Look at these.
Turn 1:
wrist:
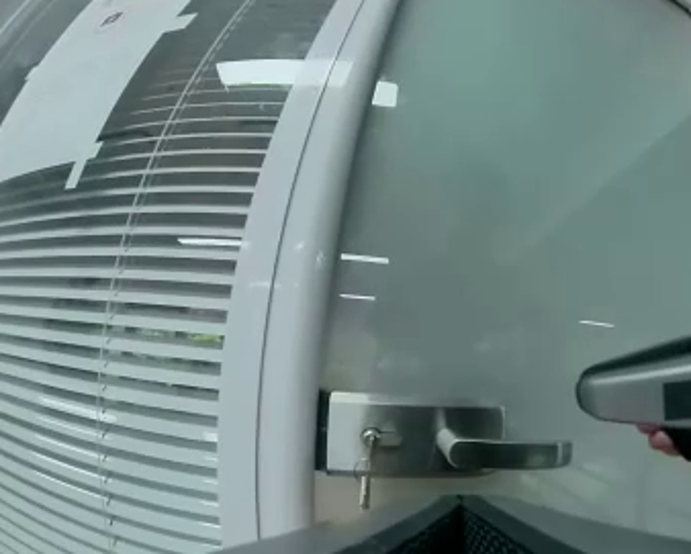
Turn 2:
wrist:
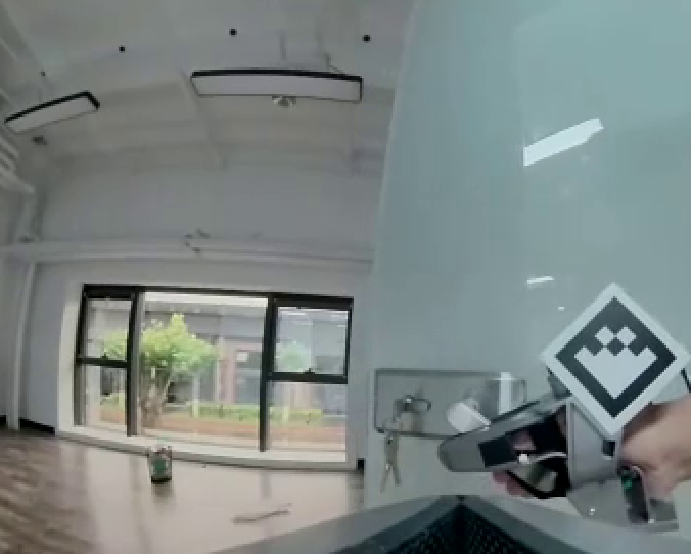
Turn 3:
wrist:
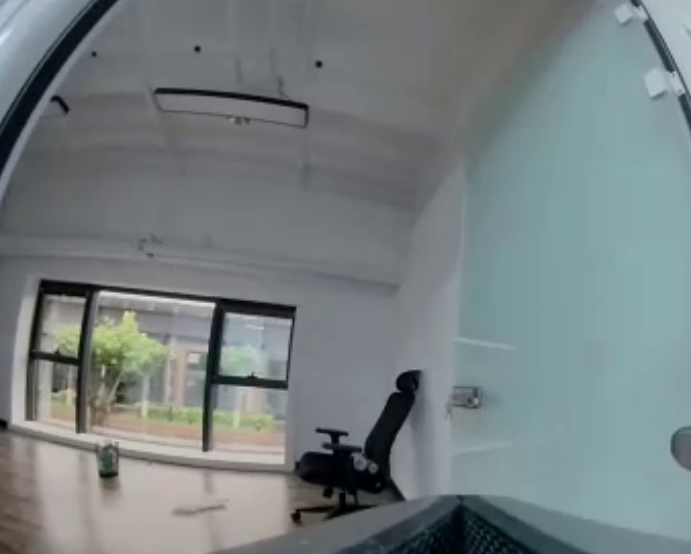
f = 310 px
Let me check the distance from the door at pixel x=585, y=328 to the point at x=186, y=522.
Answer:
100.9 inches.
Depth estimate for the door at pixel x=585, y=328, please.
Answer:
21.0 inches.
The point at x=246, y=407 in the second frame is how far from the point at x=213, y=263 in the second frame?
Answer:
64.9 inches.
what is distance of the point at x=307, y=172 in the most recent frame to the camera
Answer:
149.4 inches.
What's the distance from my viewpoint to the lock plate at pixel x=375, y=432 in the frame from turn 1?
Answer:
9.3 inches.
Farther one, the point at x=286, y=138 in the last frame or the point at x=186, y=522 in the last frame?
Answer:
The point at x=286, y=138 in the last frame.
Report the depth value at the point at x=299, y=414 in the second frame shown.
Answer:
130.5 inches.
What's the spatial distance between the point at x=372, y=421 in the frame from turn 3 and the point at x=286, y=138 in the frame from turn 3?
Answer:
124.1 inches.
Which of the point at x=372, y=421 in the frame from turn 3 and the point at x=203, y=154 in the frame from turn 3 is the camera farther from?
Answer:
The point at x=203, y=154 in the frame from turn 3.
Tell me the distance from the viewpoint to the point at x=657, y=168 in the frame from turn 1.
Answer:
12.3 inches.
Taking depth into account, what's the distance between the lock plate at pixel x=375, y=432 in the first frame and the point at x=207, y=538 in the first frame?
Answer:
7.2 inches.
